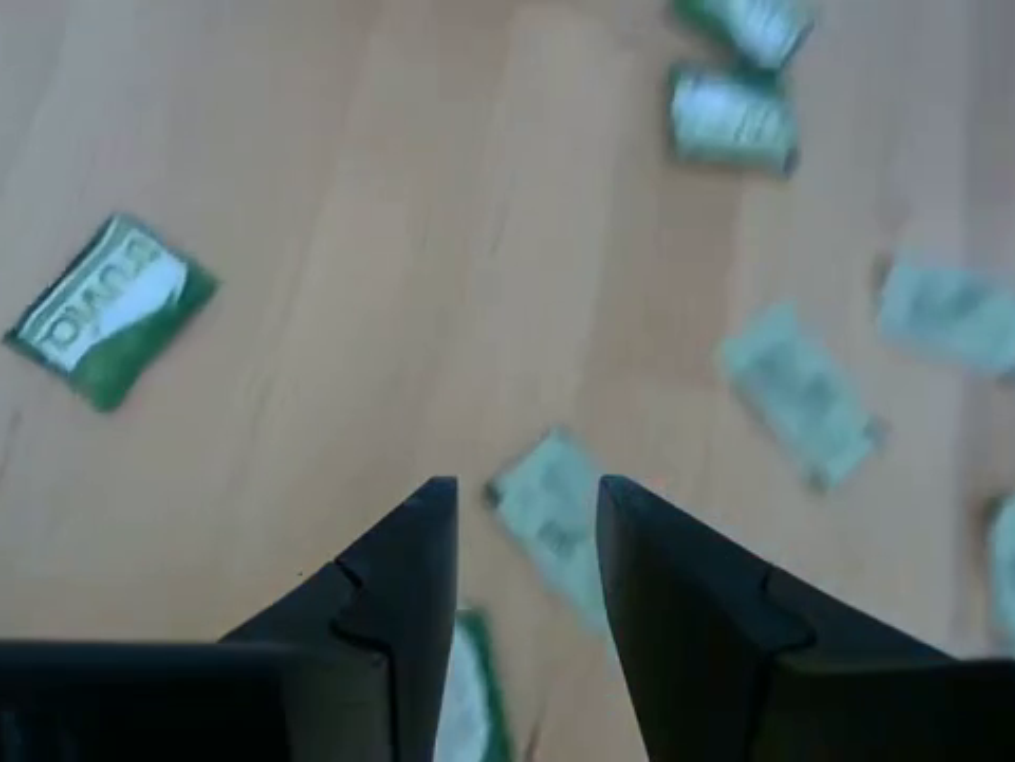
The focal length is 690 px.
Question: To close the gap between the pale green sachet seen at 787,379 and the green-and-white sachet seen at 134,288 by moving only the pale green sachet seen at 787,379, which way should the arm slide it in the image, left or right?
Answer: Left

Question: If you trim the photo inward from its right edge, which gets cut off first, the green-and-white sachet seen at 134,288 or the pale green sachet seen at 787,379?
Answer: The pale green sachet

